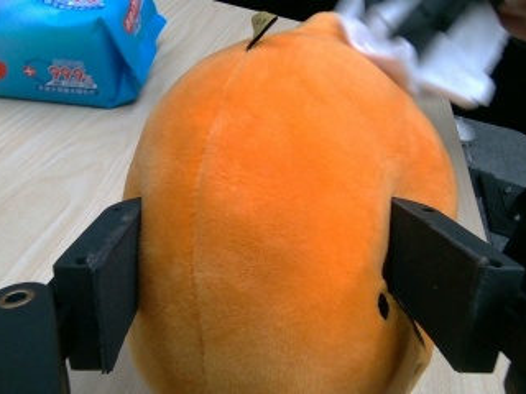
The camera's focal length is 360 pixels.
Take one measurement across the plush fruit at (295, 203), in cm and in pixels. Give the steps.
Physical size ≈ 8.5 cm
Edges: (143, 203), (456, 203)
Size in pixels = 456 − 143 = 313 px
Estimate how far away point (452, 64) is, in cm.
13.7
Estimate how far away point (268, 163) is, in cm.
7.9
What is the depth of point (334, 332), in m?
0.075
